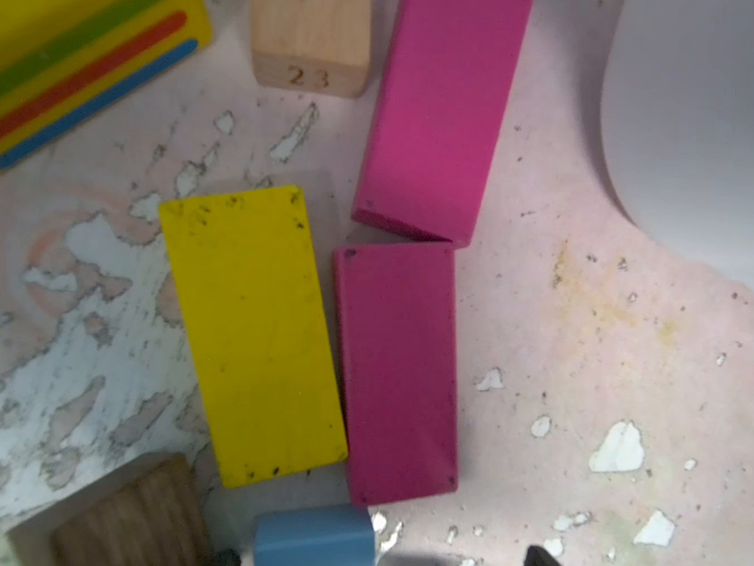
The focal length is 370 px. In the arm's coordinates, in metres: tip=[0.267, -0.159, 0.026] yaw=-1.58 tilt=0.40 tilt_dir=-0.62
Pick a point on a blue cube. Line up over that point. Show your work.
Blue cube: at (312, 545)
Going straight down, the gripper lands at: (380, 552)
Offset right in the image ~ -0.017 m
Offset up in the image ~ 0.005 m
Image right, in the arm's axes = (cos(yaw), sin(yaw)) = (cos(-1.58), sin(-1.58)) = (-0.009, -1.000)
Image up, in the arm's axes = (-sin(yaw), cos(yaw)) = (1.000, -0.009)
Move = offset right * image right + offset up * image up = -0.017 * (-0.009, -1.000) + 0.005 * (1.000, -0.009) = (0.005, 0.017) m
New position = tip + move = (0.267, -0.159) + (0.005, 0.017) = (0.272, -0.142) m
Distance to move = sqrt(0.005**2 + 0.017**2) = 0.018 m
Lined up before the move (within 0.02 m)? 0.018 < 0.02, so yes
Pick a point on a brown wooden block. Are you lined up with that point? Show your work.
Brown wooden block: at (114, 550)
Going straight down, the gripper lands at: (380, 552)
Offset right in the image ~ -0.056 m
Offset up in the image ~ 0.015 m
Image right, in the arm's axes = (cos(yaw), sin(yaw)) = (cos(-1.58), sin(-1.58)) = (-0.009, -1.000)
Image up, in the arm's axes = (-sin(yaw), cos(yaw)) = (1.000, -0.009)
Move = offset right * image right + offset up * image up = -0.056 * (-0.009, -1.000) + 0.015 * (1.000, -0.009) = (0.016, 0.056) m
New position = tip + move = (0.267, -0.159) + (0.016, 0.056) = (0.283, -0.103) m
Distance to move = sqrt(0.016**2 + 0.056**2) = 0.058 m
Lined up (within 0.02 m)? 0.058 >= 0.02, so no
